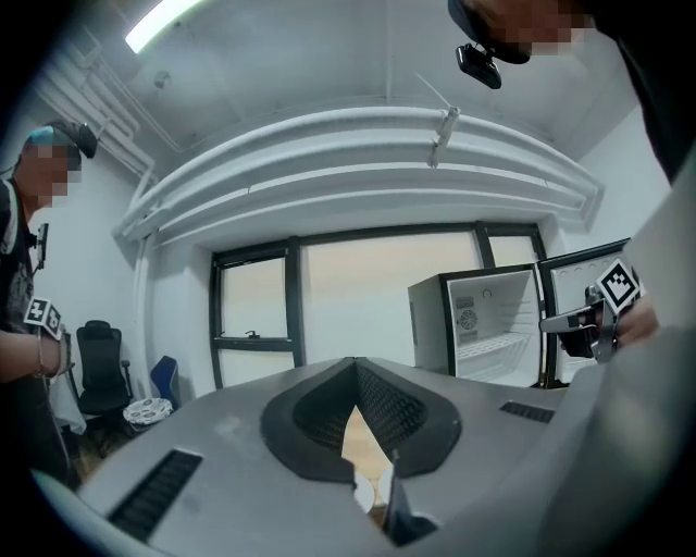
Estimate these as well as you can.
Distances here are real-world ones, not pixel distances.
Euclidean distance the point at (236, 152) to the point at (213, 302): 1.32 m
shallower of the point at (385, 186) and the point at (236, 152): the point at (236, 152)
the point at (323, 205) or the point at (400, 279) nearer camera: the point at (323, 205)
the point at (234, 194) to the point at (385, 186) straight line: 1.10 m
